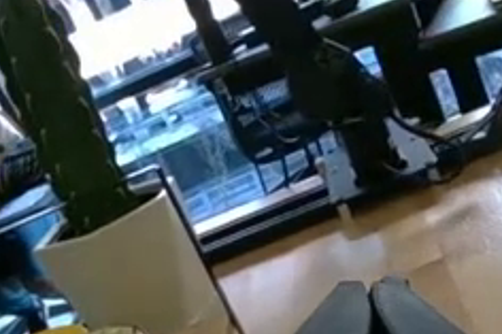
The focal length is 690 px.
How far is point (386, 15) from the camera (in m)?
1.165
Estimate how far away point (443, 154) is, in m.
0.762
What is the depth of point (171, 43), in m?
3.298
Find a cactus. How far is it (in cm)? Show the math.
Location: (35, 54)
Edge pixels: (17, 108), (84, 79)
Span in the image = sqrt((84 - 17)**2 + (108 - 79)**2) = 73 px
Physical span ~ 6.0 cm
Depth = focal length * physical span / span in the image = 690 * 6.0 / 73 = 56.7 cm
